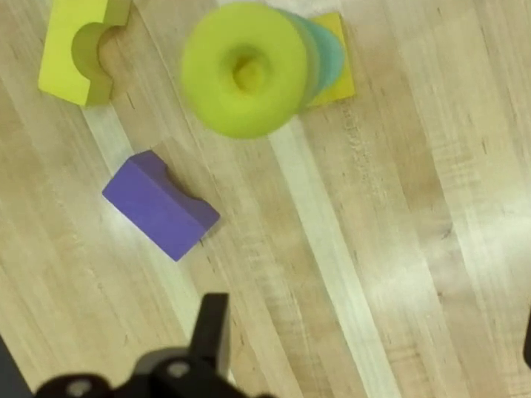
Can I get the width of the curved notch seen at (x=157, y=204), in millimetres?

42 mm

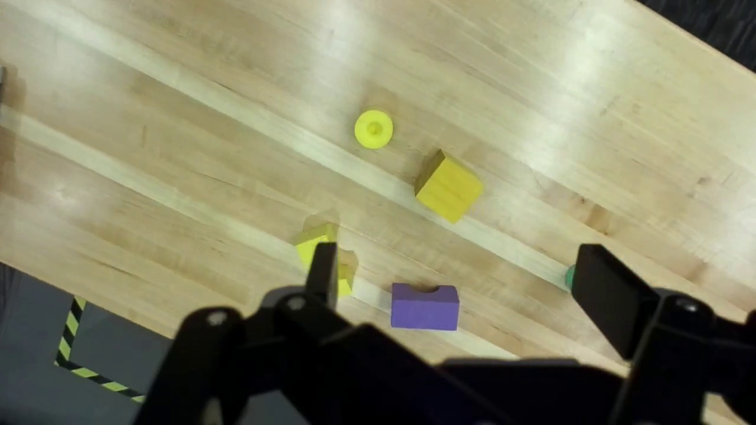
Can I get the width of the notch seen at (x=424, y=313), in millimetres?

43 mm

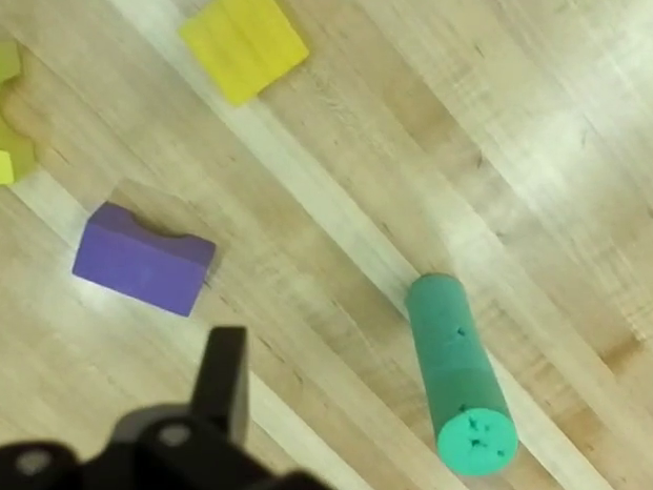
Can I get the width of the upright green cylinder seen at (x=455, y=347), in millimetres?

37 mm

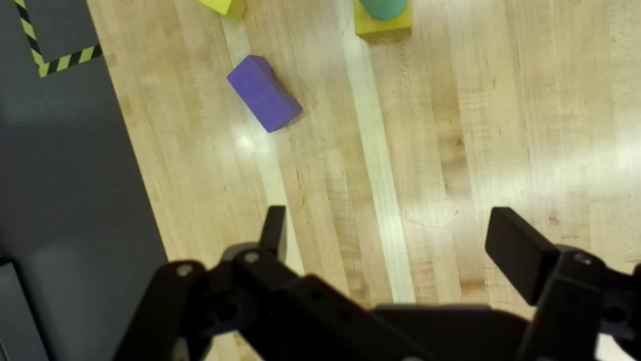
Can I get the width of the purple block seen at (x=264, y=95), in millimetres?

42 mm

